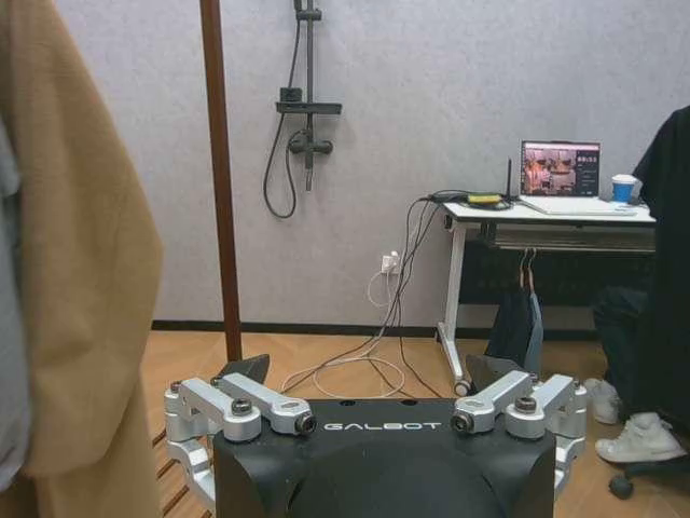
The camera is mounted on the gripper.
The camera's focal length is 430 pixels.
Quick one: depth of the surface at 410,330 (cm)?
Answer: 220.2 centimeters
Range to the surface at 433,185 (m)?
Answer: 1.983 meters
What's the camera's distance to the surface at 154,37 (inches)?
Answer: 71.5 inches
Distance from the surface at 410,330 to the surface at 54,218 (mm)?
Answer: 1873 millimeters
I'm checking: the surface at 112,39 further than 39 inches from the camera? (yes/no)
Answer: yes
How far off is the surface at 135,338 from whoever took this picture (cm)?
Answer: 59.1 centimeters
